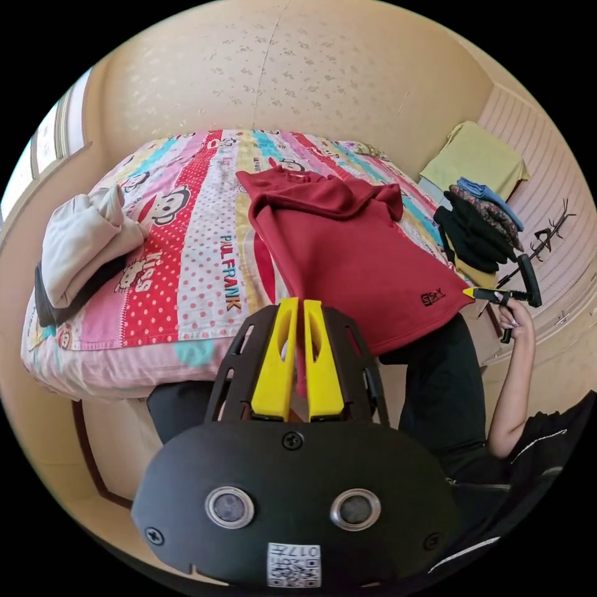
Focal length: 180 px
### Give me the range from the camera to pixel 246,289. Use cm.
30.1

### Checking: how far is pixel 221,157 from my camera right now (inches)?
22.6

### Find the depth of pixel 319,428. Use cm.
5.0

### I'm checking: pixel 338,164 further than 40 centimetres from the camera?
Yes

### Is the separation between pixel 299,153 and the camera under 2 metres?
Yes

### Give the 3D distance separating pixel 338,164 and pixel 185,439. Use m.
1.207

